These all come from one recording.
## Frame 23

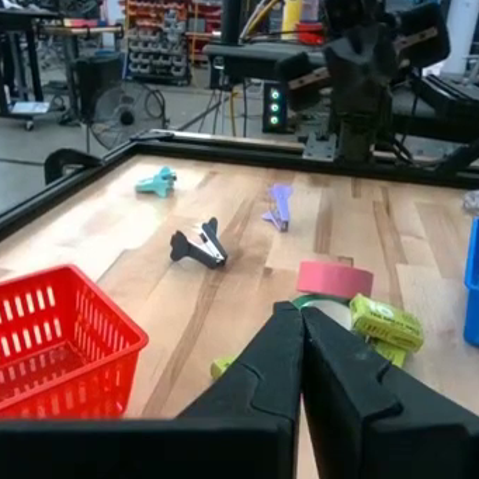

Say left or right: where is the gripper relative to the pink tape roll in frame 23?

left

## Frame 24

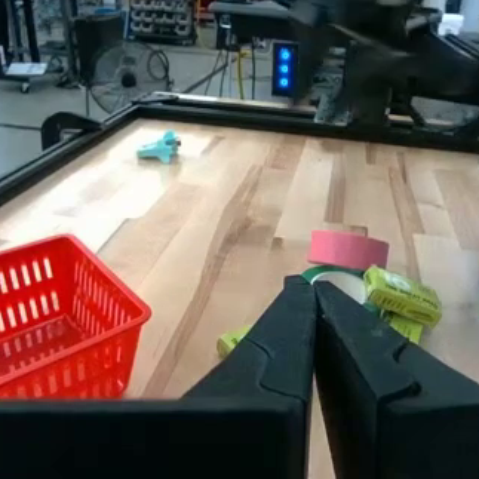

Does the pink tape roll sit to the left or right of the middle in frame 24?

right

